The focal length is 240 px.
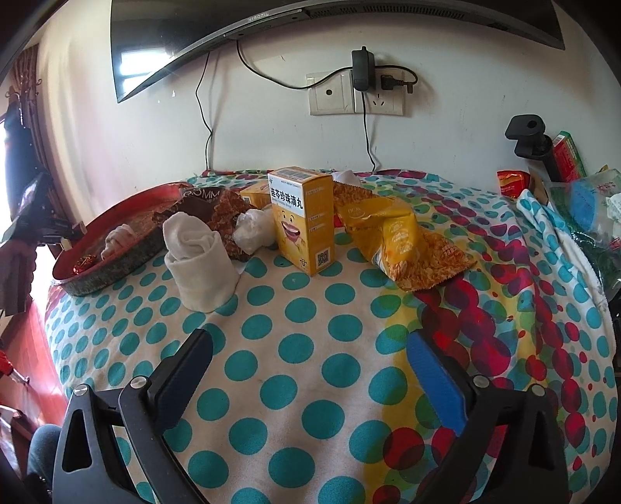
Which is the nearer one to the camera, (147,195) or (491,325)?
(491,325)

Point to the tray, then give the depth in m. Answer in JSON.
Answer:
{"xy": [113, 268], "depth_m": 0.226}

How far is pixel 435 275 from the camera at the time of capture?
0.571 ft

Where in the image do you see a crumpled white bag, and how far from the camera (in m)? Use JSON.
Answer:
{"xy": [252, 229], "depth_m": 0.219}

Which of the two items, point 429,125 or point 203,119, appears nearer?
point 429,125

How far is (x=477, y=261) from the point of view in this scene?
0.637 feet

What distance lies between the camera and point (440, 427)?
97mm

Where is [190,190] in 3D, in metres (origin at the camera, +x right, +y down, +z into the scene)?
(-0.141, -0.086, 0.248)

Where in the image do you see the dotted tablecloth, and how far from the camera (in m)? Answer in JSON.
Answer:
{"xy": [295, 388], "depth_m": 0.133}

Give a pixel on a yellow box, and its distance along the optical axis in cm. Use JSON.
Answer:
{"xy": [307, 221], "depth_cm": 18.1}

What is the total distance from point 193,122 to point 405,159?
0.506 metres

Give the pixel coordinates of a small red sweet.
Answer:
(84,262)

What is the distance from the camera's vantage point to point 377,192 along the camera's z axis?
1.143ft

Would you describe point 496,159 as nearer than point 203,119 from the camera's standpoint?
Yes

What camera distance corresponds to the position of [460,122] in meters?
0.294

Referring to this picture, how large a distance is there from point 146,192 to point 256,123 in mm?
298

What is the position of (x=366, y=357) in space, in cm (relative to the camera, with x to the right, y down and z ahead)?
(3.7, 6.1, 14.5)

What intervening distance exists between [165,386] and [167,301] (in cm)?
17.1

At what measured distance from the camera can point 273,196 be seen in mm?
203

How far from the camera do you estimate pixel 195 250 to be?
16.7 centimetres

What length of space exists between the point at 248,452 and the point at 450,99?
19.68 inches

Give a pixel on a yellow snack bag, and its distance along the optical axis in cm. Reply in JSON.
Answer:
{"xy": [400, 237], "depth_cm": 16.6}

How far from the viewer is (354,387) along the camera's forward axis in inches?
5.07
